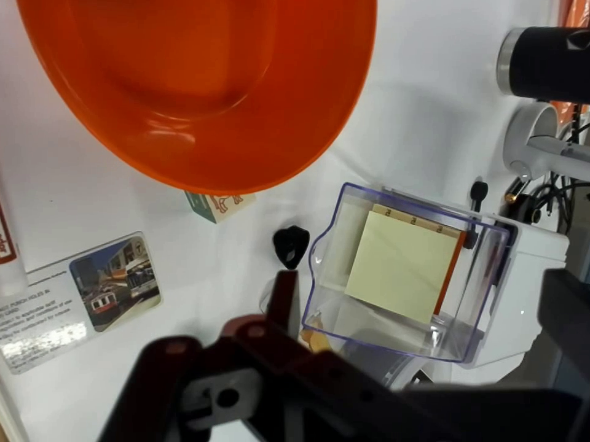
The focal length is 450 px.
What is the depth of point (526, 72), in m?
0.47
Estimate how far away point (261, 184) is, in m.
0.24
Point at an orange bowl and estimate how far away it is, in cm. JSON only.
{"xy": [198, 92], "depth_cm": 26.6}
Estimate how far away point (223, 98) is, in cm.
27.8
